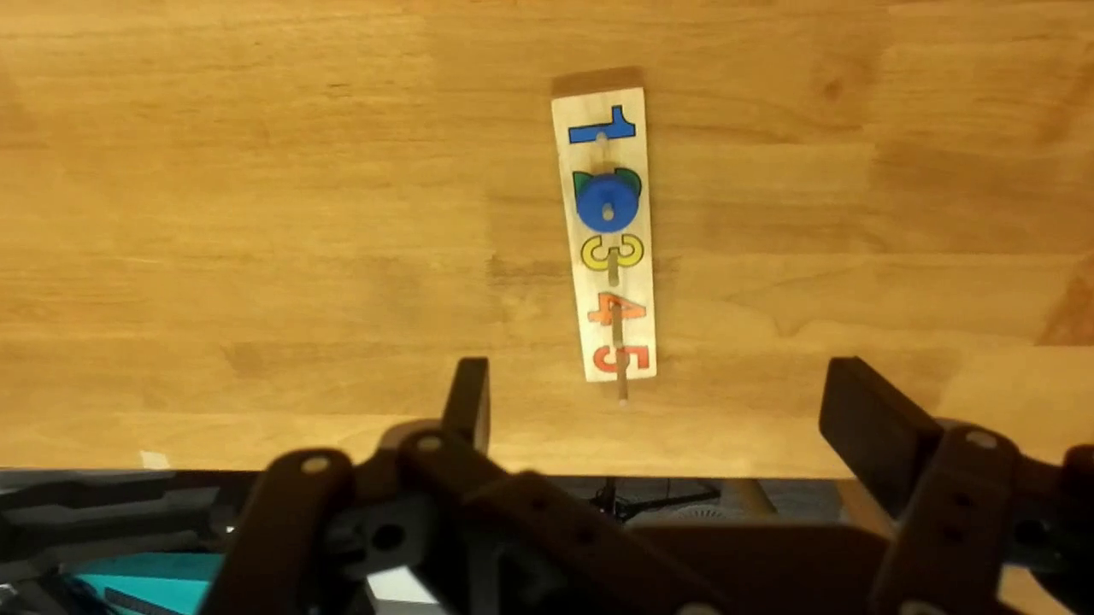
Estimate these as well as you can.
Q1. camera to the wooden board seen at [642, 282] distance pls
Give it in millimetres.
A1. about 433 mm

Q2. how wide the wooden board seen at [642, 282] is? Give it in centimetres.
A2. about 5.4 cm

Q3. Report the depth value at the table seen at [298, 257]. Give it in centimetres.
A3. about 44.0 cm

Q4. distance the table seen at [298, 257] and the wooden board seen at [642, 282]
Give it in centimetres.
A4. about 24.1 cm

